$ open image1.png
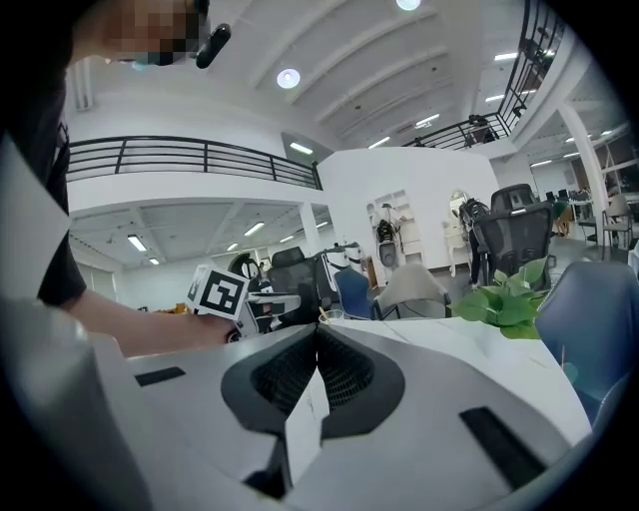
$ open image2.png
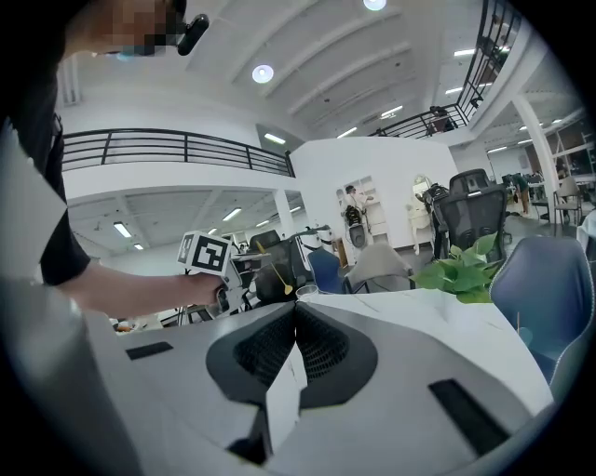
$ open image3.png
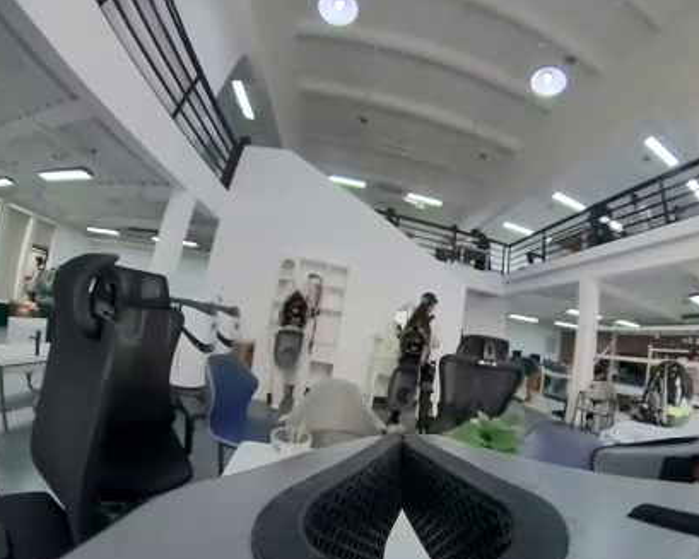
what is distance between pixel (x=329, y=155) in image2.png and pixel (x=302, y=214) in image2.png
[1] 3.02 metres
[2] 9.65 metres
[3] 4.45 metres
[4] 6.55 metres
[1] 3.02 metres
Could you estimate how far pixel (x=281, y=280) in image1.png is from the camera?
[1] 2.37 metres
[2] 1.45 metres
[2] 1.45 metres
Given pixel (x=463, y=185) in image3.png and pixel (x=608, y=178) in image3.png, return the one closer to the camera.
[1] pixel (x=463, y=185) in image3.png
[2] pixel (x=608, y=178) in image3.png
[2] pixel (x=608, y=178) in image3.png
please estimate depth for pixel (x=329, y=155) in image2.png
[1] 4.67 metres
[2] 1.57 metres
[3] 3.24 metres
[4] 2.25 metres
[3] 3.24 metres
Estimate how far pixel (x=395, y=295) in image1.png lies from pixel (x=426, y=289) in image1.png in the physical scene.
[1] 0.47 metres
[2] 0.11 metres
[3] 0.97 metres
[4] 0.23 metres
[4] 0.23 metres
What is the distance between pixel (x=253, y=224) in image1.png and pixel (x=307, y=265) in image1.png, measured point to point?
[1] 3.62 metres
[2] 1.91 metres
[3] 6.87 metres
[1] 3.62 metres
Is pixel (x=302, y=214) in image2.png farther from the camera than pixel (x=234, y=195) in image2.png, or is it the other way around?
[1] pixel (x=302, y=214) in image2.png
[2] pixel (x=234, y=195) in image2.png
[1] pixel (x=302, y=214) in image2.png
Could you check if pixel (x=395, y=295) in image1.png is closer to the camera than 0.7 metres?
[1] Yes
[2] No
[2] No
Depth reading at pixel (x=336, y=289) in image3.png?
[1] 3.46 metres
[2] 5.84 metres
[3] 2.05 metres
[1] 3.46 metres
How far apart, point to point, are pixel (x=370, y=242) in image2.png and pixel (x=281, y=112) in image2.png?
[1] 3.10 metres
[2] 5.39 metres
[2] 5.39 metres
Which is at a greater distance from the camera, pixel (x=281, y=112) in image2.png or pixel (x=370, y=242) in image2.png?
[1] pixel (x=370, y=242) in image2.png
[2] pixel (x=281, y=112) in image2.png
[2] pixel (x=281, y=112) in image2.png
